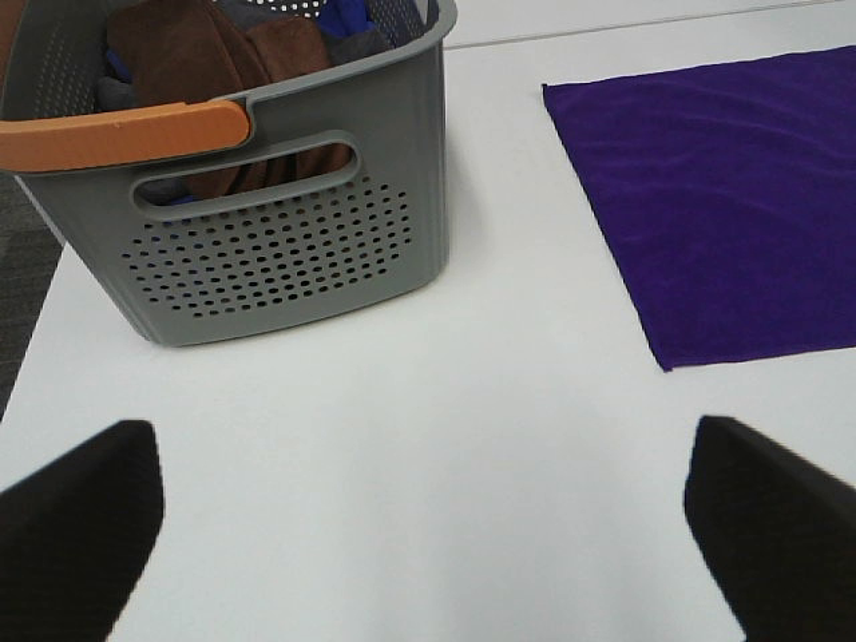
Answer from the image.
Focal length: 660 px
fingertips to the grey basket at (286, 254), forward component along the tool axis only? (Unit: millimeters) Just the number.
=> 289
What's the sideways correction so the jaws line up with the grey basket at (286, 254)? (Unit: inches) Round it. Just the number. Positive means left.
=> 3
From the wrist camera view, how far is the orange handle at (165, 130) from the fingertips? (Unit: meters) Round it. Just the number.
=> 0.25
